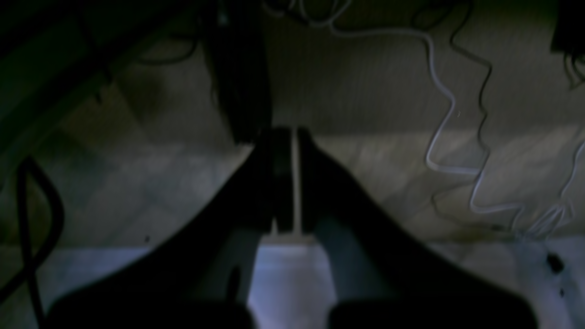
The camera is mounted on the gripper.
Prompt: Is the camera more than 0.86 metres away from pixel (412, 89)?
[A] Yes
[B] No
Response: B

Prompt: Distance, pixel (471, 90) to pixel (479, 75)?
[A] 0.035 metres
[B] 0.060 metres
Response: A

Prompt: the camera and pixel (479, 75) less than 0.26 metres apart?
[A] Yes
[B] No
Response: B

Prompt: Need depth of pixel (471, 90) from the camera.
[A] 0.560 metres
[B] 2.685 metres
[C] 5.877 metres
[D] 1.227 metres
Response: A

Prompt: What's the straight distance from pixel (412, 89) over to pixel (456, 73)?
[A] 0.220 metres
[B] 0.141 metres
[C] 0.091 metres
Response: C

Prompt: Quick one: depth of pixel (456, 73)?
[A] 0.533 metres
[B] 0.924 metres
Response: A

